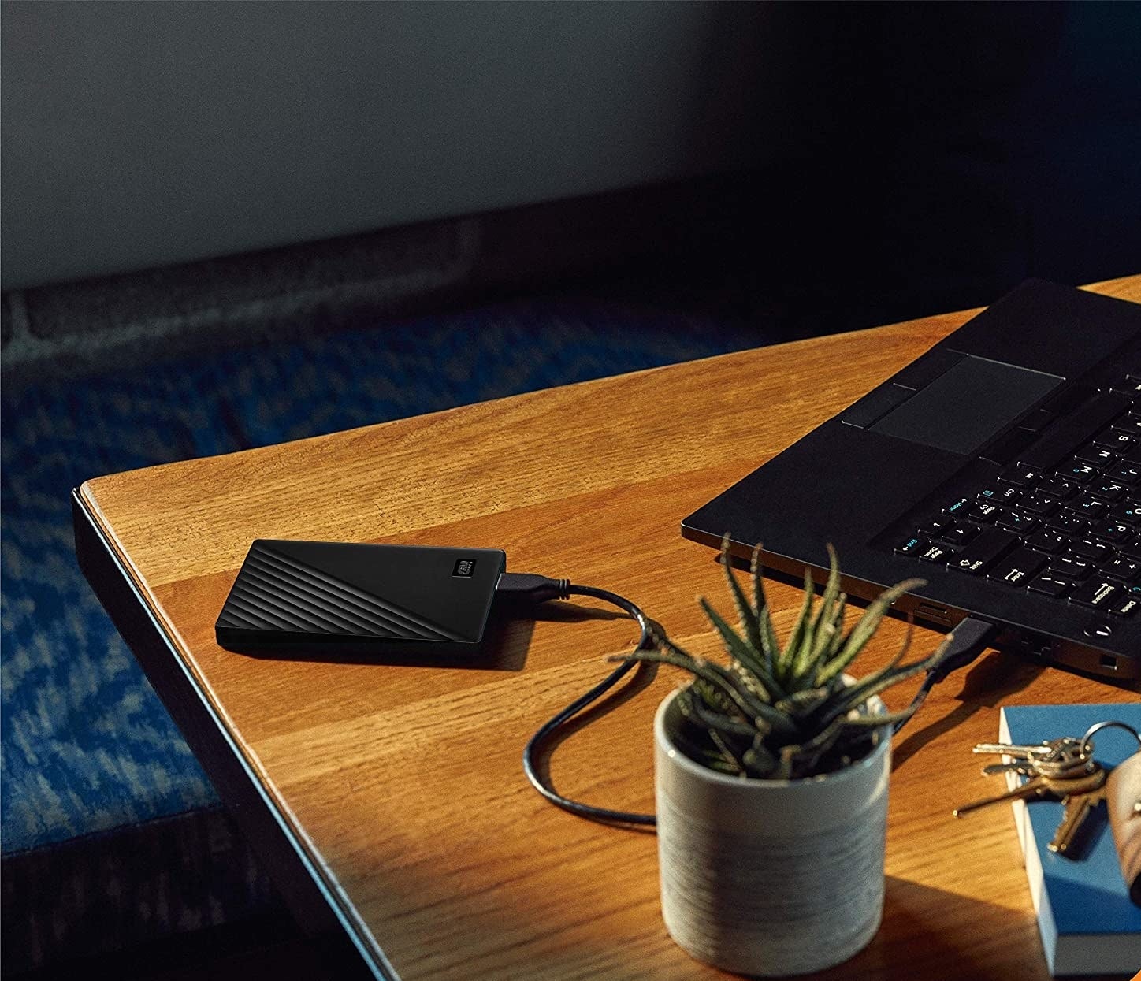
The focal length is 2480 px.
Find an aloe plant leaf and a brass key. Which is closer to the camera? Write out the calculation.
Aloe plant leaf: at (715, 680), depth ≈ 73.0 cm
Brass key: at (1038, 790), depth ≈ 80.9 cm
Compare the depths: 73.0 < 80.9
Closer: aloe plant leaf
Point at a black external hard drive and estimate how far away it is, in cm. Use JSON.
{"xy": [361, 600], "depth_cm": 93.2}
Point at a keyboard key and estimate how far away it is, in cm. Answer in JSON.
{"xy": [983, 551], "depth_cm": 93.9}
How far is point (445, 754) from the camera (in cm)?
86.3
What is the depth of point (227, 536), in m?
1.01
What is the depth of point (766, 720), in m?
0.72
